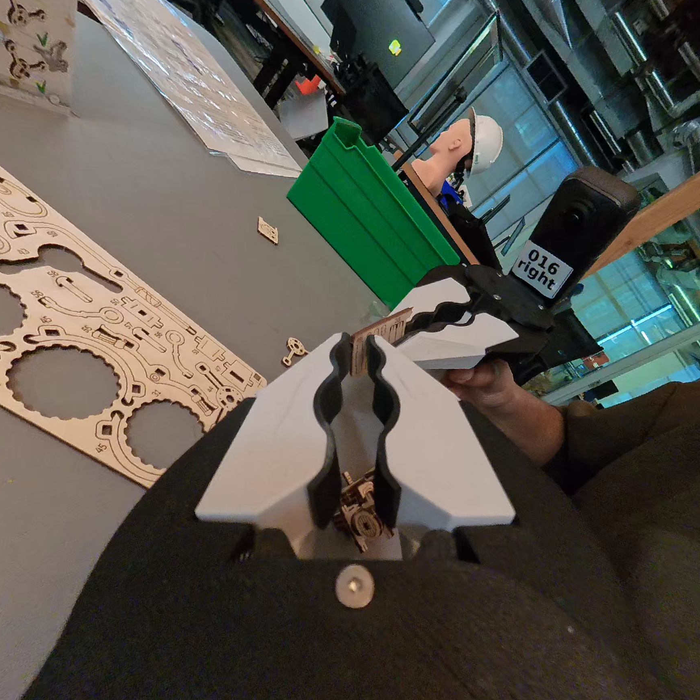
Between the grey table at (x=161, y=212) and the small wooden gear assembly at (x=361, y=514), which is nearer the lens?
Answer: small wooden gear assembly
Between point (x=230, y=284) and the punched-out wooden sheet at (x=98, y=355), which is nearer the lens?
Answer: punched-out wooden sheet at (x=98, y=355)
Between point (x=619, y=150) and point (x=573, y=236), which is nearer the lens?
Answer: point (x=573, y=236)
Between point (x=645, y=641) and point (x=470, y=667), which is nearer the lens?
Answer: point (x=470, y=667)
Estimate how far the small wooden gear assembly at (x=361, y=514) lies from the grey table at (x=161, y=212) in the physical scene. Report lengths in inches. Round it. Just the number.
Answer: 9
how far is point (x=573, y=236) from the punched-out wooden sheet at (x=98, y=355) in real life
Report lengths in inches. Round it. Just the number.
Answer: 11
